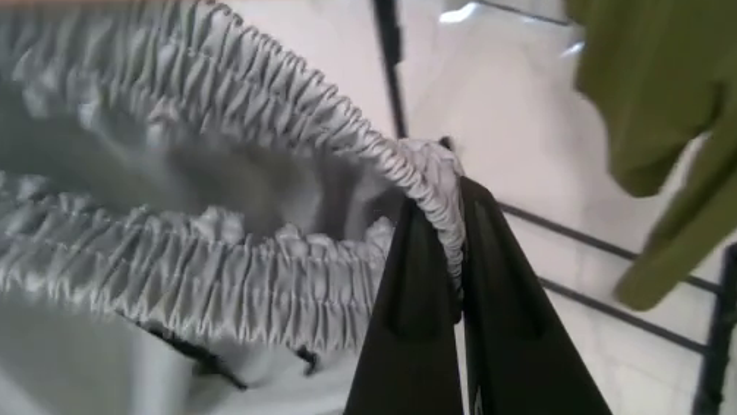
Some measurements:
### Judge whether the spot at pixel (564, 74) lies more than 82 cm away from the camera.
yes

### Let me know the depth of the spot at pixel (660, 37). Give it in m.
0.491

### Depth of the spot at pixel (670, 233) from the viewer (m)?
0.533

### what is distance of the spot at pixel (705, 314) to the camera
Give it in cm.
93.7

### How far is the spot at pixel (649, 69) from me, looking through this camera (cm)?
52.2

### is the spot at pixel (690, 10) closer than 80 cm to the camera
yes

